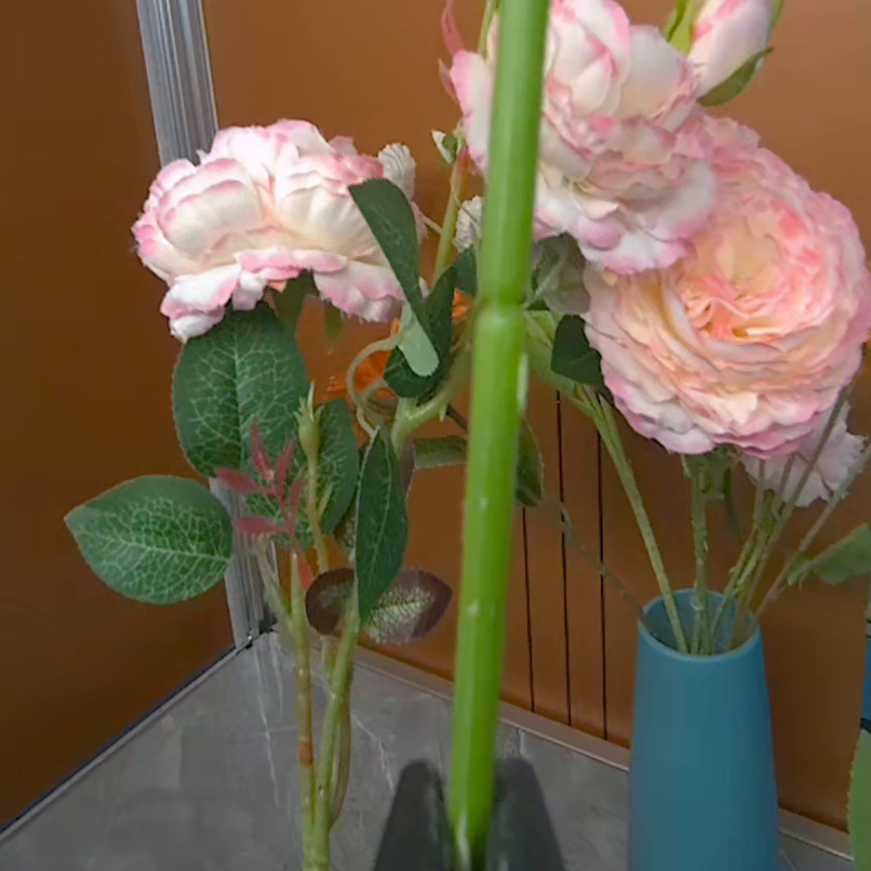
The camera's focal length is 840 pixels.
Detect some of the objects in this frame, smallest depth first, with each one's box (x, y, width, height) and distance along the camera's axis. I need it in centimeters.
- pink flower: [132, 120, 270, 221], 20.8 cm
- pink flower: [742, 426, 123, 80], 47.2 cm

